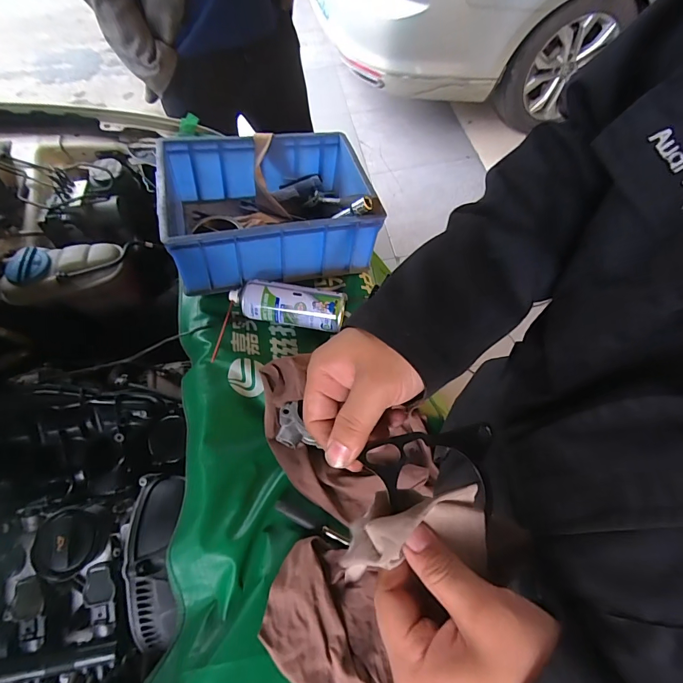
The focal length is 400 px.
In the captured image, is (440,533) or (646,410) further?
(440,533)

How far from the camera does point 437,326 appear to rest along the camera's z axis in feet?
0.803

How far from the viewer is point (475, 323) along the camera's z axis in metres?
0.251

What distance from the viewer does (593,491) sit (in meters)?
0.213

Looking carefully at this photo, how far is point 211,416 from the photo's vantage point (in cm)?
55.8

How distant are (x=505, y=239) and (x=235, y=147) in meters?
0.592

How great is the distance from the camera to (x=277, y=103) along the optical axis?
128.2cm

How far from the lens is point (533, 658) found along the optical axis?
17.8cm

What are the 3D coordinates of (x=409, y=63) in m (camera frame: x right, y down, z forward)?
(0.265, -1.082, 1.558)

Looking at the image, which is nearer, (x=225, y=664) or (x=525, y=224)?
(x=525, y=224)

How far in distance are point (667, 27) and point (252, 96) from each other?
1.205 metres

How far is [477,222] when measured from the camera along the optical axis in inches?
11.32

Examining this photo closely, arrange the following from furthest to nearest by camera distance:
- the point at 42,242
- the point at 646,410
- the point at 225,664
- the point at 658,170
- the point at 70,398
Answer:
the point at 42,242
the point at 70,398
the point at 225,664
the point at 658,170
the point at 646,410

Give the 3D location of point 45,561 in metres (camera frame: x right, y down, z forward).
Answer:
(-0.370, 0.275, 0.500)

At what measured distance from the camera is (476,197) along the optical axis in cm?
192.2

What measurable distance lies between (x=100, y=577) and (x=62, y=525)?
8.3 centimetres

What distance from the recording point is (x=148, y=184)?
2.959 ft

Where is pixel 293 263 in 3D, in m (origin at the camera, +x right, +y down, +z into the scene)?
(-0.080, -0.131, 0.667)

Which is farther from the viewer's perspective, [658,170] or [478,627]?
[658,170]

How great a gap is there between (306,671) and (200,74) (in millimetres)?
1300

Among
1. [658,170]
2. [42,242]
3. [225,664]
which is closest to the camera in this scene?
[658,170]

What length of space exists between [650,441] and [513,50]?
1.842m

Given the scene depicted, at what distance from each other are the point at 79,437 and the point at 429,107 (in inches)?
76.79
